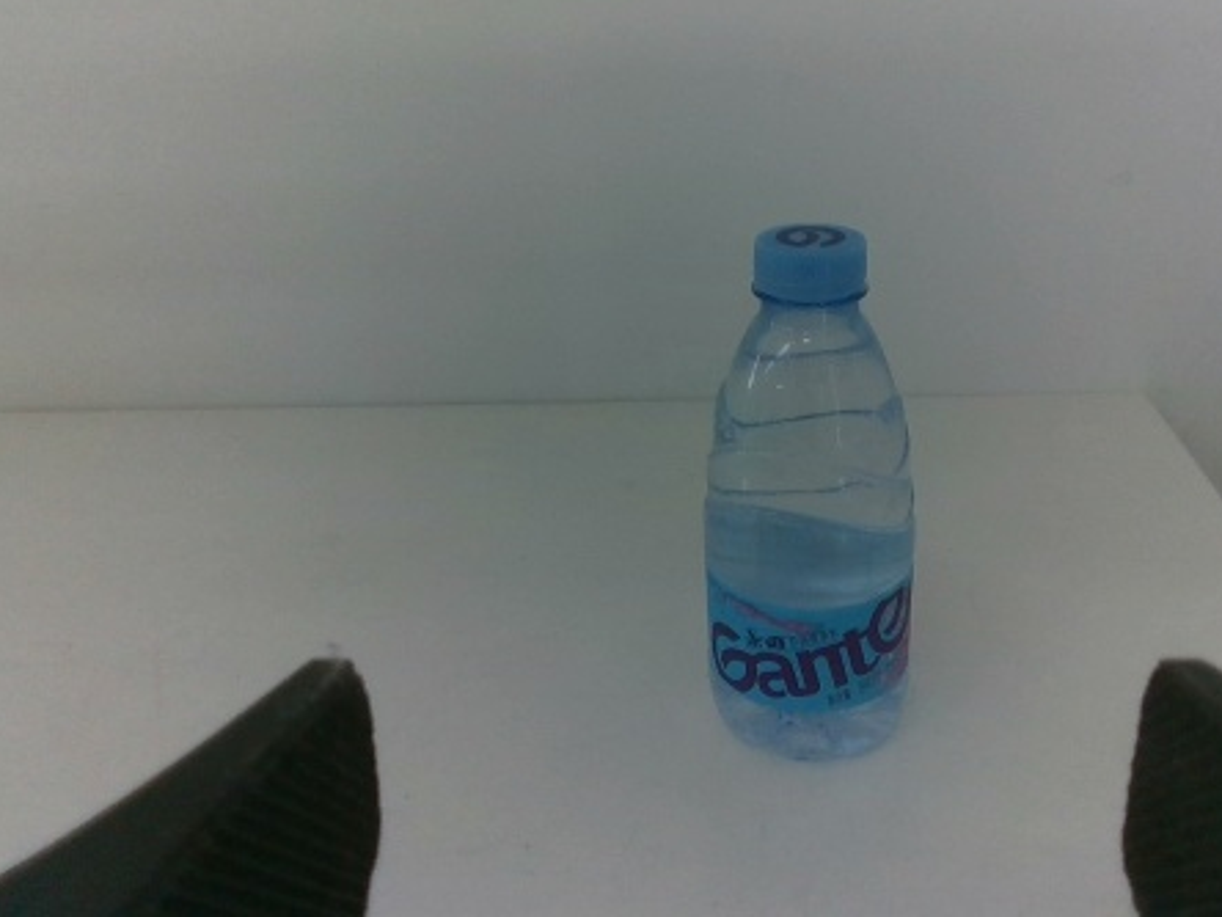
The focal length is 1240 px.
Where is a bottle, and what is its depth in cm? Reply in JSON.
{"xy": [807, 464], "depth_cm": 35.4}
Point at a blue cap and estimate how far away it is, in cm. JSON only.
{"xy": [807, 254], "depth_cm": 33.7}
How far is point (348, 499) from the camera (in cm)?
56.5
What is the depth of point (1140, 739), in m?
0.12
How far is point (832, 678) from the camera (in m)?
0.37
